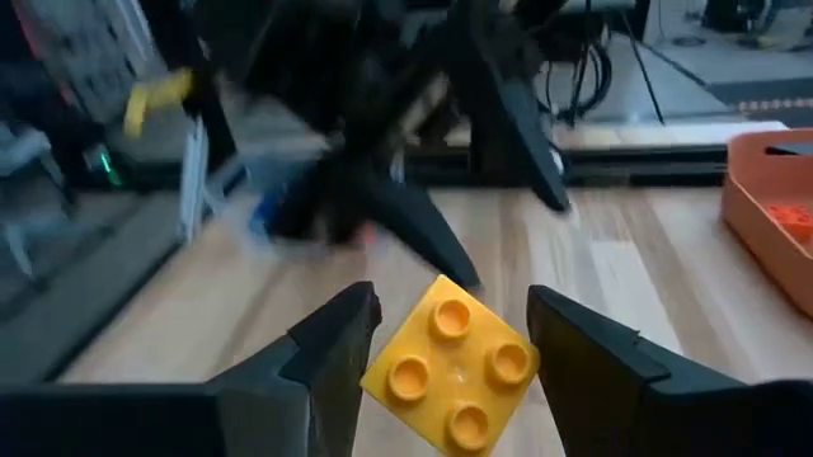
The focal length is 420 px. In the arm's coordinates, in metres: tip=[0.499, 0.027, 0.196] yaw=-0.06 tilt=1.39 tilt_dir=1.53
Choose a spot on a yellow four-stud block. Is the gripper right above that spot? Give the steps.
Yellow four-stud block: at (450, 364)
Where the gripper would land: below the picture
Error right in the picture ≈ -0.003 m
Error up in the picture ≈ -0.021 m, after correcting for the viewing angle (in raw pixels, the point is above the landing spot)
Picture right, in the arm's axes = (cos(yaw), sin(yaw)) = (cos(-0.06), sin(-0.06)) = (0.998, -0.060)
Picture up, in the arm's axes = (-sin(yaw), cos(yaw)) = (0.060, 0.998)
Move = error right × picture right + error up × picture up = -0.003 × (0.998, -0.060) + (-0.021) × (0.060, 0.998) = (-0.004, -0.021) m
New position = tip + move = (0.499, 0.027) + (-0.004, -0.021) = (0.495, 0.006) m
Distance to move = √((-0.004)² + (-0.021)²) = 0.021 m
Lined up (within 0.02 m)? 0.021 ≥ 0.02, so no
